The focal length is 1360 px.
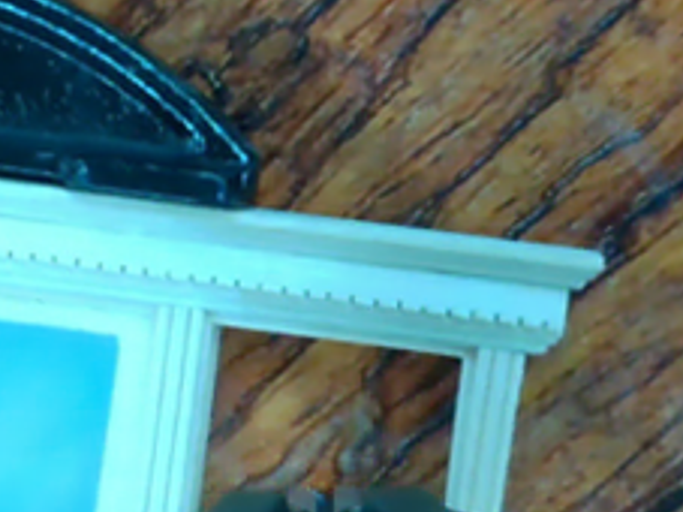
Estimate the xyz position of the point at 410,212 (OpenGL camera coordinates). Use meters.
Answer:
(0.014, 0.009, -0.283)

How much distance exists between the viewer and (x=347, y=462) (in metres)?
0.289

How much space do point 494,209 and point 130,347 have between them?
0.080 metres

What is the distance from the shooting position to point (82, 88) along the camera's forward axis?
269mm

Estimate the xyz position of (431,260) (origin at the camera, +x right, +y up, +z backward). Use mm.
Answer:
(17, -1, -261)

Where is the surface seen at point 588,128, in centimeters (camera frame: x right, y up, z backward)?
(5.0, 2.6, -27.7)

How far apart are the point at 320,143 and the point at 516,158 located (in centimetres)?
4.1

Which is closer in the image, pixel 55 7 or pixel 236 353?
pixel 55 7

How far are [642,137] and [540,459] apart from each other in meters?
0.070

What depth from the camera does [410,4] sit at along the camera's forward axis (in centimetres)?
27.8

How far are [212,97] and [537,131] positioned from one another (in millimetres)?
68

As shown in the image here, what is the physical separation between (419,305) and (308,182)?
0.128 ft

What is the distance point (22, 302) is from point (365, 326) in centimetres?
7.1

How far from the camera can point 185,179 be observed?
10.17 inches

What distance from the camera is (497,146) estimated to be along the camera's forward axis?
28.0cm

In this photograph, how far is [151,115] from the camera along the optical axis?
267 millimetres

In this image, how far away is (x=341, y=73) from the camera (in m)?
0.281

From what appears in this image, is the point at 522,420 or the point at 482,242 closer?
the point at 482,242

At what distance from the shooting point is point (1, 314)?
0.925ft

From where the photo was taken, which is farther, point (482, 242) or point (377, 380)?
point (377, 380)

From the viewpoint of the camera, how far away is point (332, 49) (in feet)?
0.921
